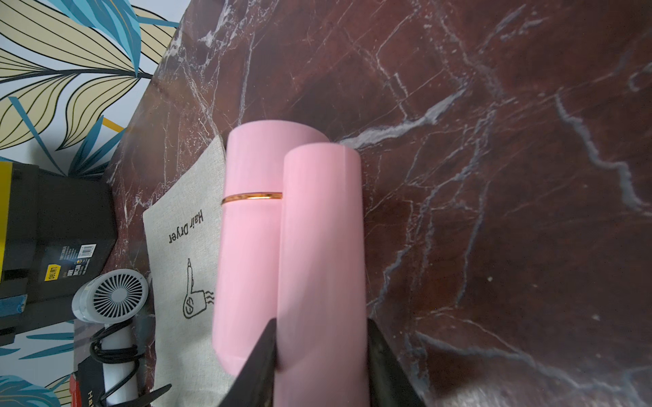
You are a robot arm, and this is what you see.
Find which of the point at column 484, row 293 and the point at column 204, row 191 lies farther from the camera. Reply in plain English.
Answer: the point at column 204, row 191
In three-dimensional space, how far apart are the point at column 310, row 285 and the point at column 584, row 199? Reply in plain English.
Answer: roughly 11.8 cm
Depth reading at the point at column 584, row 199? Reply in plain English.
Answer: Roughly 9.5 cm from the viewpoint.
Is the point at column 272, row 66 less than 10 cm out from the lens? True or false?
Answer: false
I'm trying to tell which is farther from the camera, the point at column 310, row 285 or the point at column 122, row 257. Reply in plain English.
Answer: It would be the point at column 122, row 257.
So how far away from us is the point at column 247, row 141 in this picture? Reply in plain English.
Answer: It's roughly 11.1 cm from the lens.
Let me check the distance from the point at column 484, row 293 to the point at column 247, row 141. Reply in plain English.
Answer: The distance is about 13.5 cm.
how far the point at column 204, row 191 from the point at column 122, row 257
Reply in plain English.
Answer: They're about 30.8 cm apart.
